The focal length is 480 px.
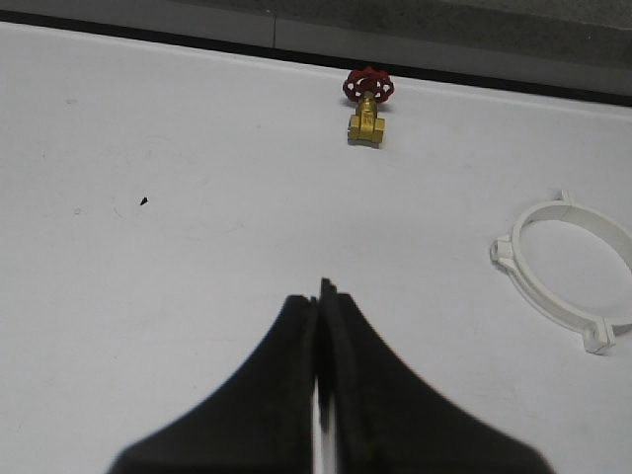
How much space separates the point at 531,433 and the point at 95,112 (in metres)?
0.455

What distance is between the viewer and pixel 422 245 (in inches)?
16.25

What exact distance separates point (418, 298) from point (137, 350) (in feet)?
0.684

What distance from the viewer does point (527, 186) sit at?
1.549 feet

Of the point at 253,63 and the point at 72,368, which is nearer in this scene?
the point at 72,368

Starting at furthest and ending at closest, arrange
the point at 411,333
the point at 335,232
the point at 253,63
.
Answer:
the point at 253,63 → the point at 335,232 → the point at 411,333

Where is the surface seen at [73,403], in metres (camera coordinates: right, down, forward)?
(-0.152, 0.118, 0.306)

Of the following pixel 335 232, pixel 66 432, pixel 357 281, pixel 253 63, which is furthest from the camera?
pixel 253 63

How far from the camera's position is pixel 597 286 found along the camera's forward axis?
406 millimetres

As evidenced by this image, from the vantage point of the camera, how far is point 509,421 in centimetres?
32.7

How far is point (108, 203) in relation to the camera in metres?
0.404

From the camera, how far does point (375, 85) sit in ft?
1.626

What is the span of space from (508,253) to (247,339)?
22.1cm

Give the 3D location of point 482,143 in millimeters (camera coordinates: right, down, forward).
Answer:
(171, -74, 503)

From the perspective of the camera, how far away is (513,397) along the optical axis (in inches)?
13.29

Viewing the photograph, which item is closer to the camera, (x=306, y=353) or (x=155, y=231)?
(x=306, y=353)

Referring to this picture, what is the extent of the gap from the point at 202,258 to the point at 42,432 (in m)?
0.151

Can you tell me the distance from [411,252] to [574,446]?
0.570 feet

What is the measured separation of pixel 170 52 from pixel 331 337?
0.514m

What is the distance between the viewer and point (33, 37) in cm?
53.2

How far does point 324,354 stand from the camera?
0.358ft

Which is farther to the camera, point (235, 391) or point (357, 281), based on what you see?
point (357, 281)

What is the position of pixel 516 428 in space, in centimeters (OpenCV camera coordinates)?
(13.3, 14.2, 32.5)
